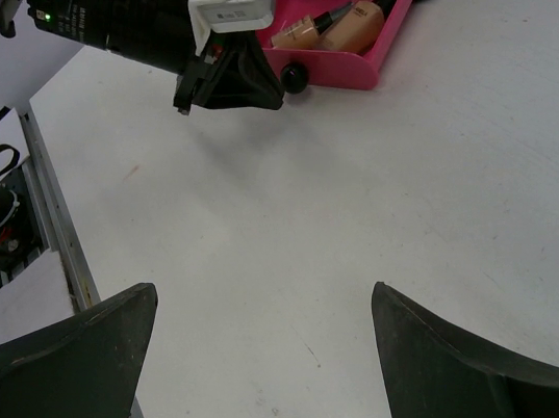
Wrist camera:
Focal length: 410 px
the bottle located at (299, 35) depth along approach from the fingertips ... 35.5 centimetres
the bottle located at (299, 35) L/R of the jaws ... Right
